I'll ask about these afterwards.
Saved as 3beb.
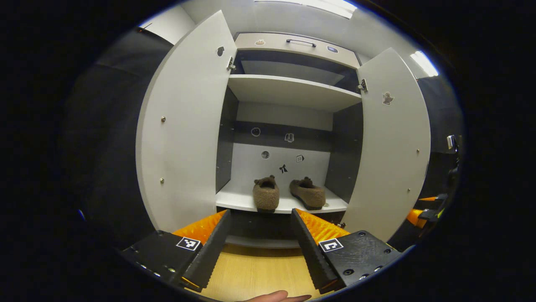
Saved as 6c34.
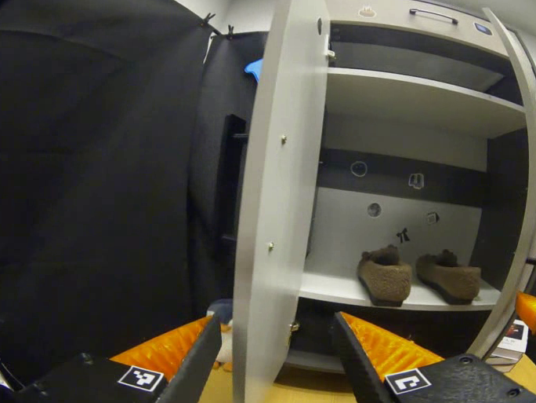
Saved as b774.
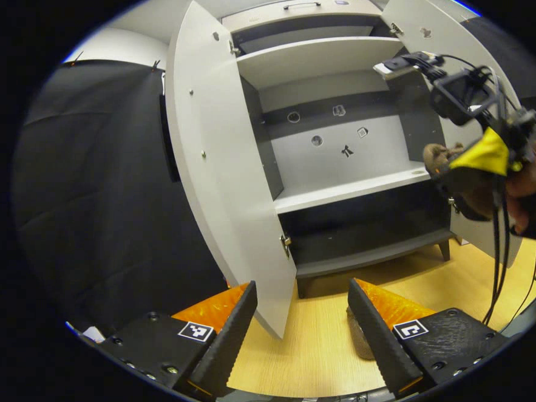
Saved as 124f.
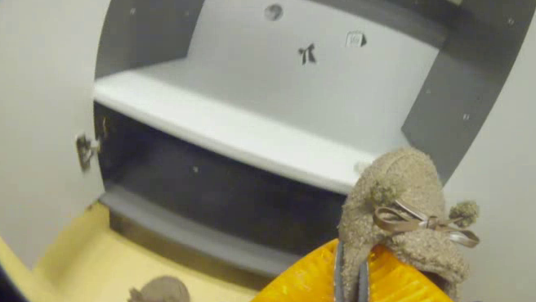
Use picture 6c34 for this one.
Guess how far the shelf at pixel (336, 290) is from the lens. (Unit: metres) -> about 0.464 m
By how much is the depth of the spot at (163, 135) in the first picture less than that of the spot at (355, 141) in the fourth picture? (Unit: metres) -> 0.377 m
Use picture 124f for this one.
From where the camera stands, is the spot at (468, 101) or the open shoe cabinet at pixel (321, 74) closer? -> the spot at (468, 101)
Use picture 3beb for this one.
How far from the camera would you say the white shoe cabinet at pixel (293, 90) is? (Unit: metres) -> about 0.416 m
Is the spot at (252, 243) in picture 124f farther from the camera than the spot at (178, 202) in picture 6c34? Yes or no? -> no
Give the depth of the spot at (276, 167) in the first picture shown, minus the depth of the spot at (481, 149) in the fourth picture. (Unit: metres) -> 0.471 m
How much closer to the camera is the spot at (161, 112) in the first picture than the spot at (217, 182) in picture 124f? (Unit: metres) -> 0.361 m
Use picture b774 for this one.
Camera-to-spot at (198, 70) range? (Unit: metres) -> about 0.238 m
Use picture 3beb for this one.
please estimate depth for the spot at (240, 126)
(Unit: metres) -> about 0.634 m
